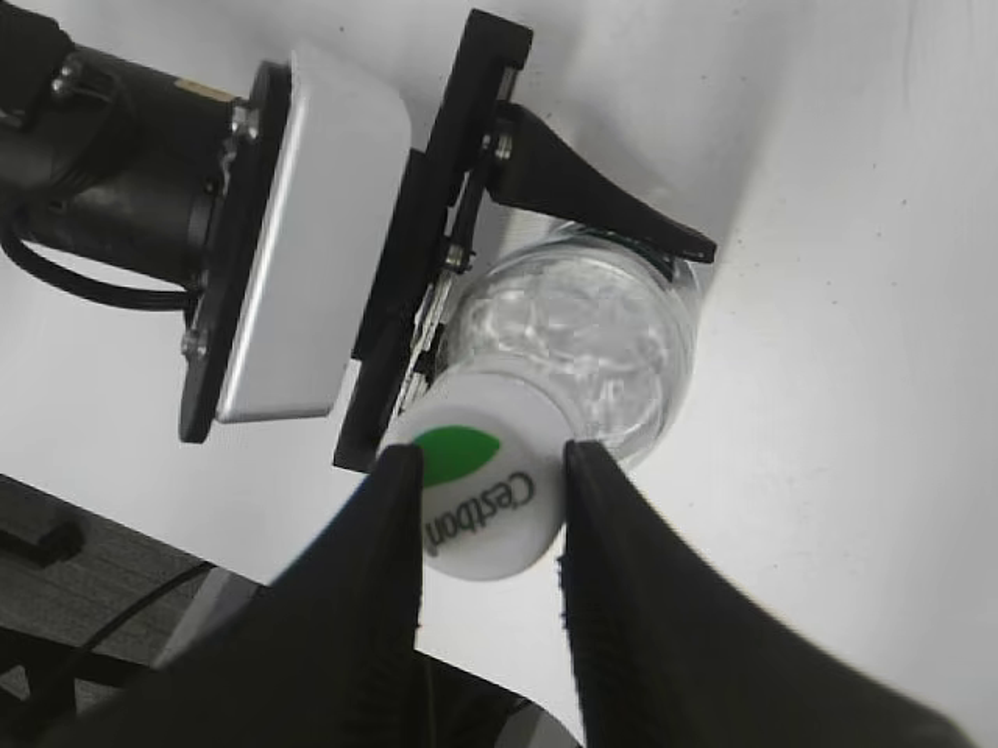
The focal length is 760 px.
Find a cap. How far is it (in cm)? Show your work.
Location: (490, 432)
Endpoints: (452, 372), (527, 567)
Size in pixels = √((527 − 452)² + (567 − 372)²) = 209 px
Actual size ≈ 3.1 cm
Depth = focal length × actual size ÷ size in pixels = 760 × 3.1 ÷ 209 = 11.3 cm
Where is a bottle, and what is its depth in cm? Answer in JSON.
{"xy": [566, 346], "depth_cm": 15.4}
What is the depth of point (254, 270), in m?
0.139
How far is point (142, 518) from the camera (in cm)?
37.1
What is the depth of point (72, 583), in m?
1.443
